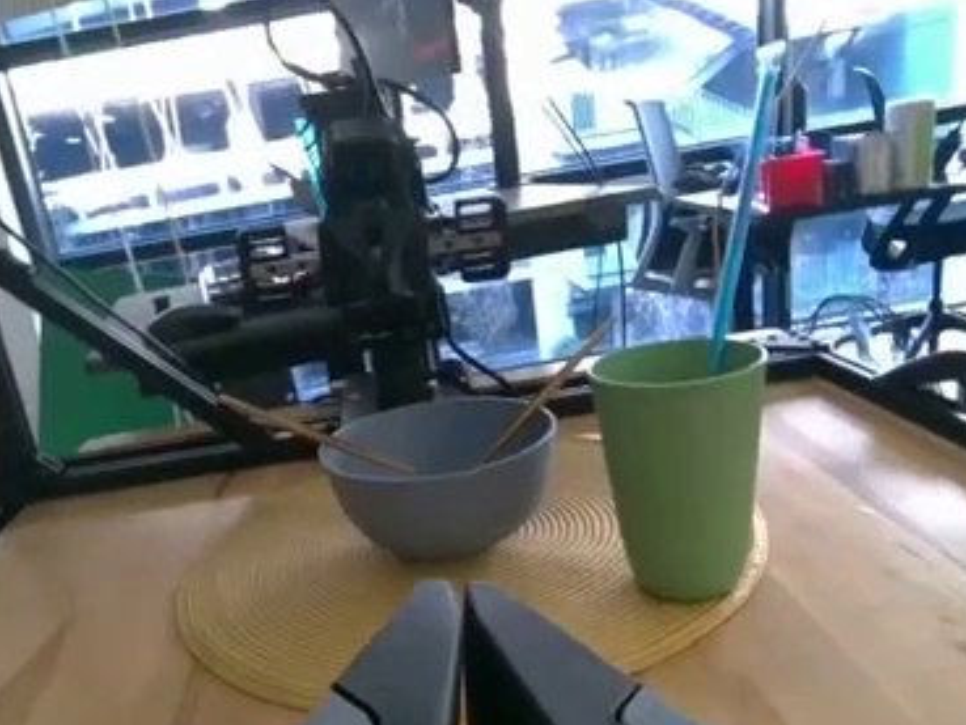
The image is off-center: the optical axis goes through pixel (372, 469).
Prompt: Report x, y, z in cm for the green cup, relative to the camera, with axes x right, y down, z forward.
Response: (13.2, -2.5, 39.0)

